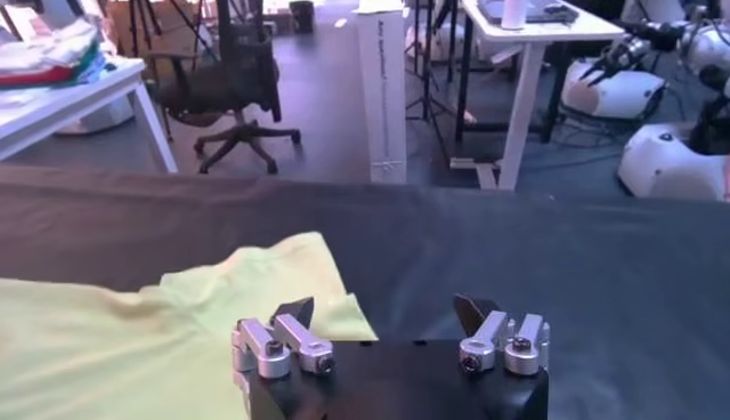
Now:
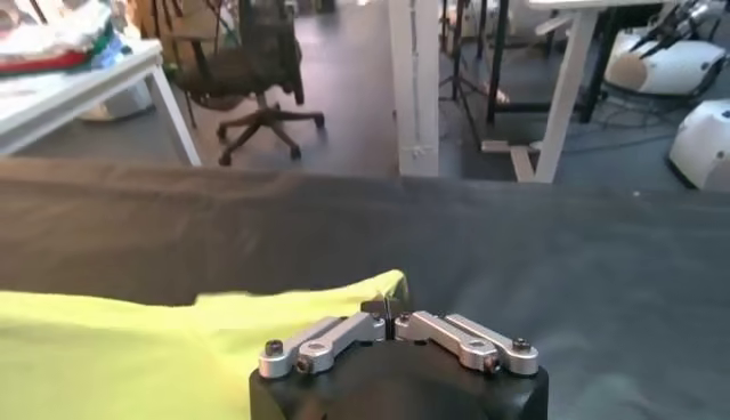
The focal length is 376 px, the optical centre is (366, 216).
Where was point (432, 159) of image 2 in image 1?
[401, 172]
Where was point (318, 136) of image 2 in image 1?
[295, 152]
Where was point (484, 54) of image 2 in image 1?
[453, 77]
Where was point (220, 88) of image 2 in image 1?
[199, 104]
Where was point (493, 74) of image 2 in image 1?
[460, 96]
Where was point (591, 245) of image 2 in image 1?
[512, 236]
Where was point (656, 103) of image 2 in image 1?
[607, 125]
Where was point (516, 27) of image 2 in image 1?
[484, 53]
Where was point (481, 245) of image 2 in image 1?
[426, 237]
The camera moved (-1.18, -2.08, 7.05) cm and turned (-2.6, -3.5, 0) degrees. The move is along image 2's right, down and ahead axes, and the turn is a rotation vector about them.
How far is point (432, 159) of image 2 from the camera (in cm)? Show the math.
Match in image 1: (401, 172)
Lens distortion: small
Corrected for the turn = (401, 172) rotated by (2.6, 3.5, 0) degrees = (425, 154)
Disparity in x = 425 - 432 = -7 px, too small to triangulate
Estimated depth ~ 110.8 cm
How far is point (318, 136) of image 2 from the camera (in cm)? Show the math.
Match in image 1: (295, 152)
Lens distortion: small
Corrected for the turn = (295, 152) rotated by (2.6, 3.5, 0) degrees = (318, 135)
Disparity in y = 135 - 136 = -1 px, too small to triangulate
Estimated depth ~ 218.7 cm
